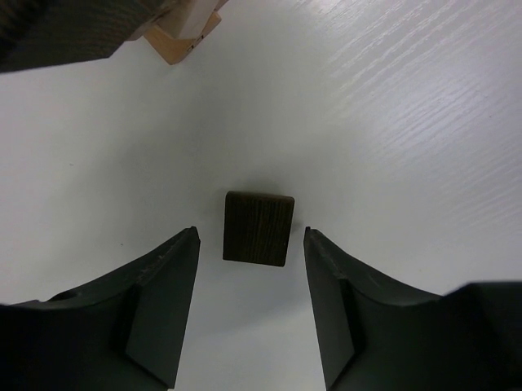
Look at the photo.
[request] Compute the distance from the fingertips to the dark brown wooden block at (x=258, y=228).
[reply] 0.8 centimeters
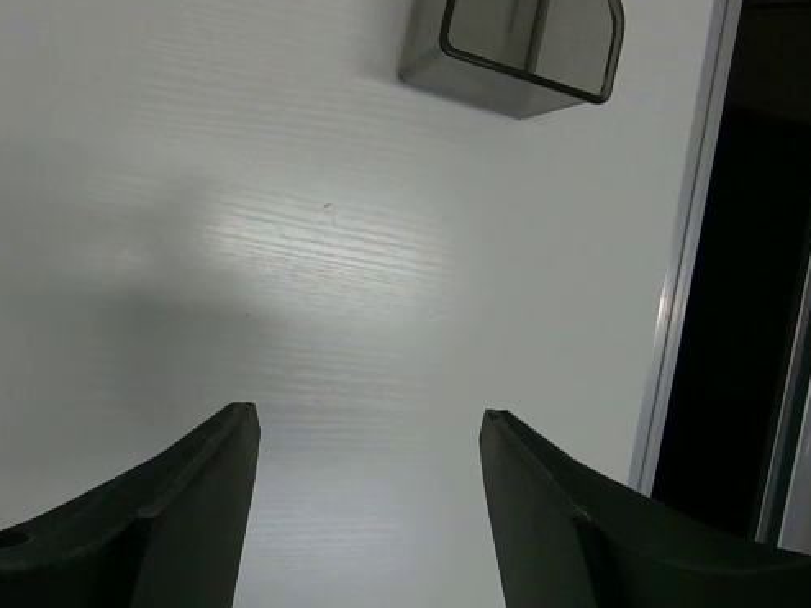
[request] Compute the distance from the fingertips to the translucent grey container at (x=511, y=27).
[reply] 25.5 centimeters
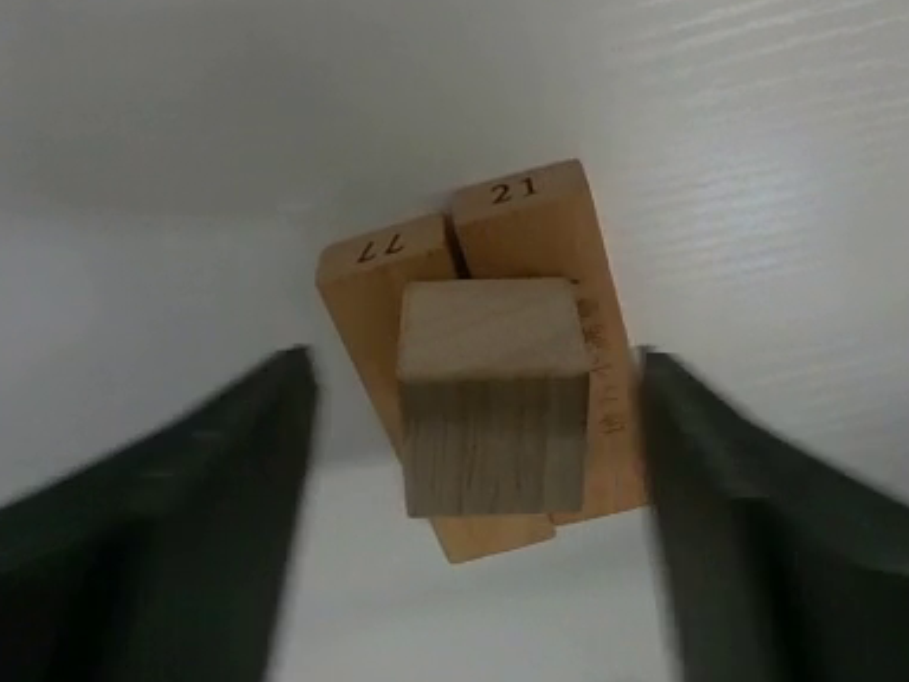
[request] Compute the distance from the fingertips to the wood block tower at (x=493, y=368).
[reply] 1.0 centimeters
